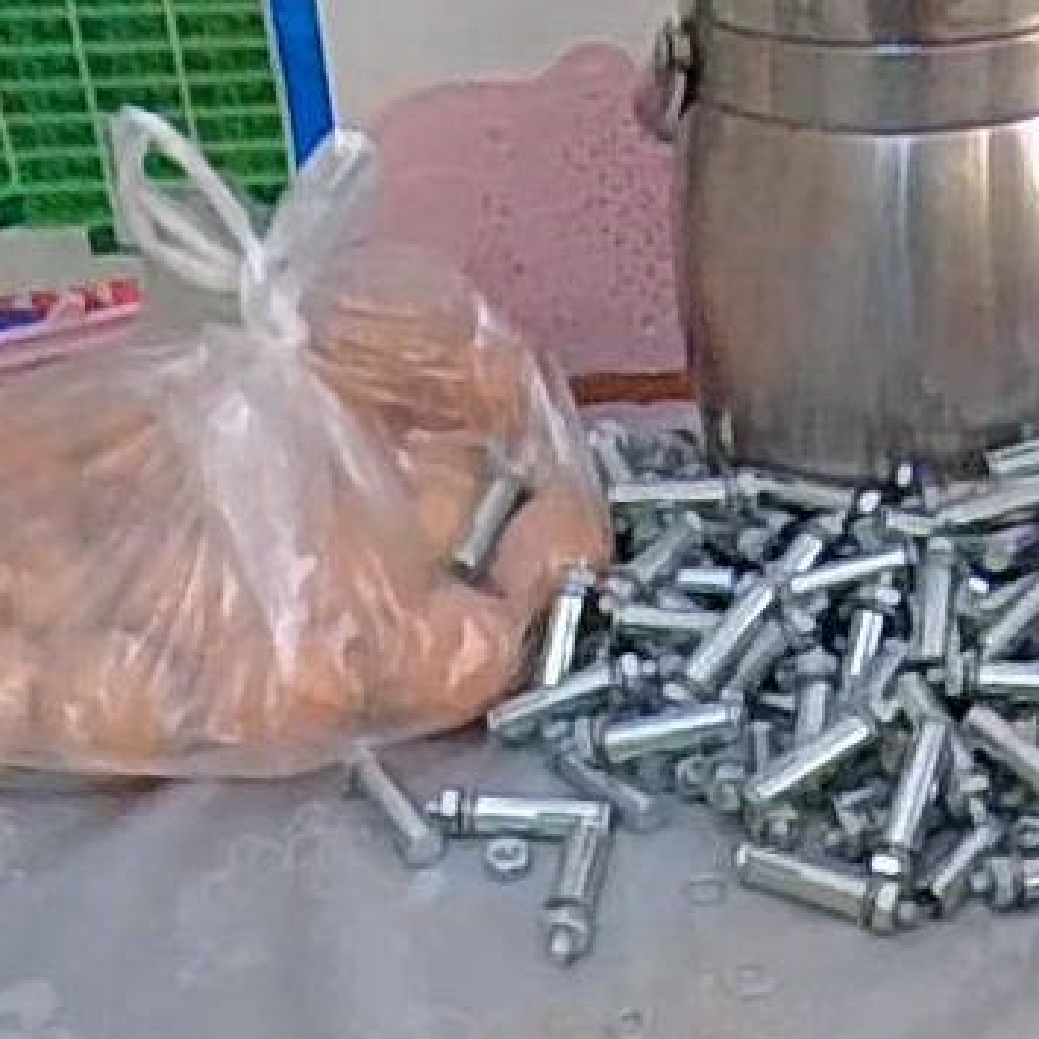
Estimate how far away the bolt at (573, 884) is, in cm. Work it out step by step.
Edges: (587, 820), (560, 964)
Actual span ~ 4.2 cm
Span in pixels = sqrt((587 - 560)**2 + (964 - 820)**2) = 147 px
Focal length ~ 1860 px
Depth = focal length * actual span / span in pixels = 1860 * 4.2 / 147 = 53.1 cm
